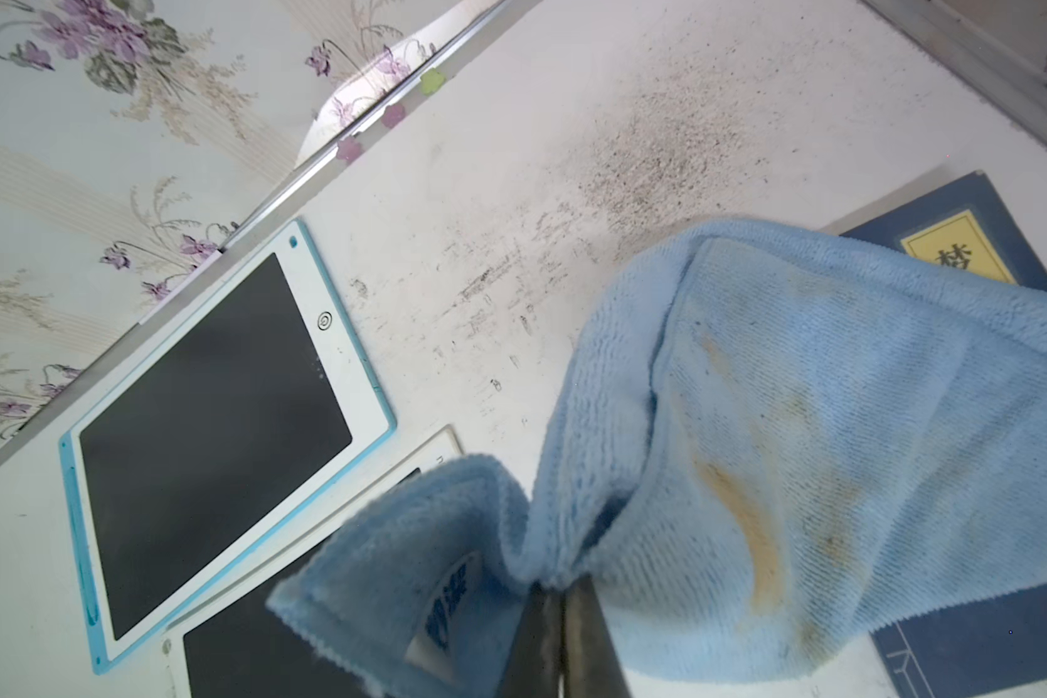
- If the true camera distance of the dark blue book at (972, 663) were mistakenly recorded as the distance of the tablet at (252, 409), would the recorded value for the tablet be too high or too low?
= too low
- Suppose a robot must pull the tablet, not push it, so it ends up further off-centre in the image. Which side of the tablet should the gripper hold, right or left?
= left
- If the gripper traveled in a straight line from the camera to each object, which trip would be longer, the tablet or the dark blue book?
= the tablet
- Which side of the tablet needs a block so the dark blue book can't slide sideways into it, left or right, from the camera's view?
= right
